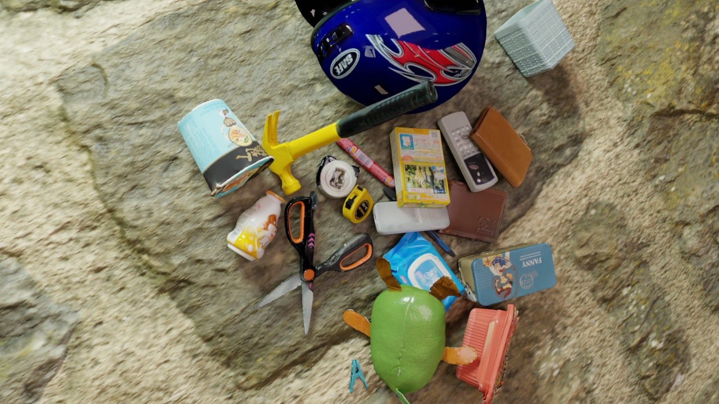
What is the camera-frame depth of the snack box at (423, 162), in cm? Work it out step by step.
Edge pixels: (413, 128), (424, 207)
Physical size parallel to the image plane: about 13.8 cm
Size in pixels = sqrt((424 - 413)^2 + (207 - 128)^2) = 80 px
Focal length: about 520 px
Distance from the camera = focal length * physical size / size in pixels = 520 * 13.8 / 80 = 89.7 cm
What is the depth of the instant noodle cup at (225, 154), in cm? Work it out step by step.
Edge pixels: (193, 109), (246, 182)
Physical size parallel to the image plane: about 13.6 cm
Size in pixels = sqrt((246 - 193)^2 + (182 - 109)^2) = 90 px
Distance from the camera = focal length * physical size / size in pixels = 520 * 13.6 / 90 = 78.6 cm
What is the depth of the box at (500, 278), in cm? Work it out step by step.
Edge pixels: (463, 284), (553, 262)
Physical size parallel to the image plane: about 17.1 cm
Size in pixels = sqrt((553 - 463)^2 + (284 - 262)^2) = 93 px
Distance from the camera = focal length * physical size / size in pixels = 520 * 17.1 / 93 = 95.6 cm
